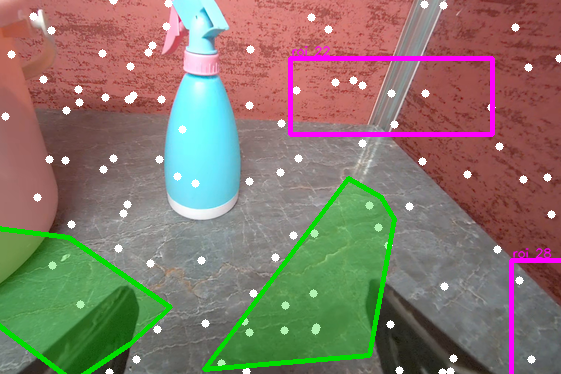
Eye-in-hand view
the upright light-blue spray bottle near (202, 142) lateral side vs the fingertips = left
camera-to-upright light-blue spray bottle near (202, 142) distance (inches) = 9
